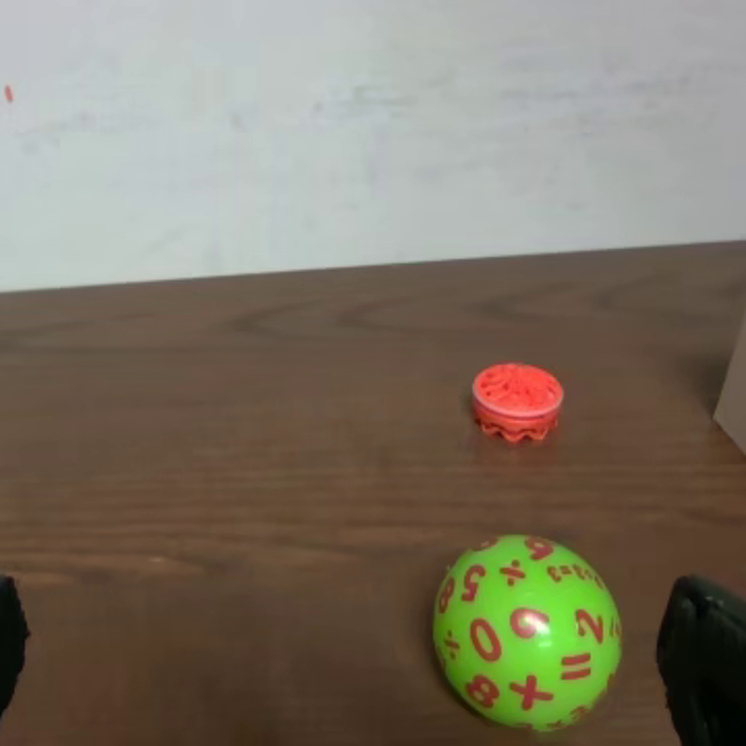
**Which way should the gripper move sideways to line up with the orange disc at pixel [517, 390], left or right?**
right

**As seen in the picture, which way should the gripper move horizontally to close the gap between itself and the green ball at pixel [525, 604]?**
right

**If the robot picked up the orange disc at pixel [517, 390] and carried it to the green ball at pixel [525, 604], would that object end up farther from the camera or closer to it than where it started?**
closer

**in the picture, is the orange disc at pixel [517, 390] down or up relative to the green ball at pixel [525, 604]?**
up

